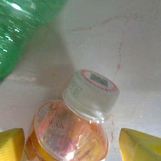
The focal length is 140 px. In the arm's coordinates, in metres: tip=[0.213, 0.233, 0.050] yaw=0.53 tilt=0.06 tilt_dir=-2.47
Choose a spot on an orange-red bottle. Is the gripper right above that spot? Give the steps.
Orange-red bottle: at (71, 139)
Spot straight below the gripper: (72, 135)
Offset right in the image ≈ 0.000 m
Offset up in the image ≈ 0.004 m
Image right, in the arm's axes = (cos(yaw), sin(yaw)) = (cos(0.53), sin(0.53)) = (0.863, 0.506)
Image up, in the arm's axes = (-sin(yaw), cos(yaw)) = (-0.506, 0.863)
Move = offset right * image right + offset up * image up = 0.000 * (0.863, 0.506) + 0.004 * (-0.506, 0.863) = (-0.002, 0.003) m
Goal = tip + move = (0.213, 0.233) + (-0.002, 0.003) = (0.211, 0.236) m
Length of the move = sqrt((-0.002)^2 + 0.003^2) = 0.004 m
Lined up (within 0.02 m)? 0.004 < 0.02, so yes
